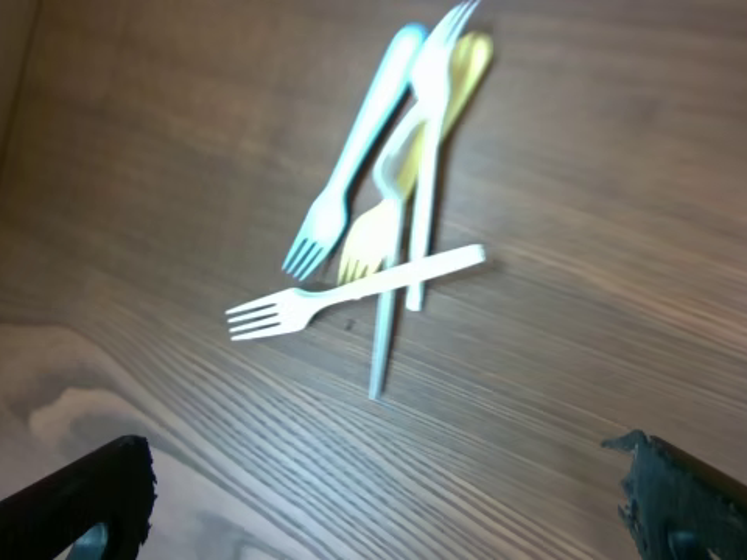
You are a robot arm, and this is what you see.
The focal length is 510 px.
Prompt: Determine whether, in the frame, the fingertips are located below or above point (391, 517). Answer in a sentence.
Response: The fingertips appear above point (391, 517) in the frame.

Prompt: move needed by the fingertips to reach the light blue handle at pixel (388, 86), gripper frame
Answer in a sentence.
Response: Travel 0.3 centimetres left, 4.6 centimetres up and 23.7 centimetres forward.

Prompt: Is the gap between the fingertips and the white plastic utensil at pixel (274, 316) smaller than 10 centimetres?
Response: no

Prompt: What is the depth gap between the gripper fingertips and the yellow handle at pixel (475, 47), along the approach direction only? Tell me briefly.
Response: 22.7 centimetres or so.

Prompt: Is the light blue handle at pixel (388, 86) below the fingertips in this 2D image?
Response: No.

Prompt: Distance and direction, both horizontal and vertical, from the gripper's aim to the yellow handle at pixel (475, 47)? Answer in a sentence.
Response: Go 4.4 centimetres right and 6.6 centimetres up.

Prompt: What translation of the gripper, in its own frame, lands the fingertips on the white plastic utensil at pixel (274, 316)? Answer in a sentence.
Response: Measured from the fingertips in the gripper's frame, the white plastic utensil at pixel (274, 316) lies 7.6 centimetres left, 9.0 centimetres down and 21.0 centimetres forward.

